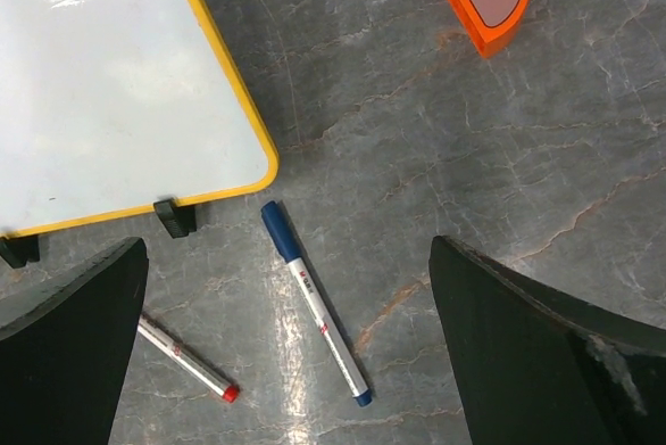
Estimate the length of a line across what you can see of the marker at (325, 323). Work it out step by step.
Real span: about 14.1 cm
Edge pixels: (266, 204), (366, 404)
Apparent span = sqrt((366 - 266)^2 + (404 - 204)^2) = 224 px
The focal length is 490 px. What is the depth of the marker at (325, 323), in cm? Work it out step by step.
Distance = focal length * real span / apparent span = 490 * 14.1 / 224 = 30.8 cm
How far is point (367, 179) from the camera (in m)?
0.318
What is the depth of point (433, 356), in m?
0.299
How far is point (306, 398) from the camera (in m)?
0.324
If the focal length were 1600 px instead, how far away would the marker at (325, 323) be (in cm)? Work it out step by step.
Distance = focal length * real span / apparent span = 1600 * 14.1 / 224 = 100.7 cm
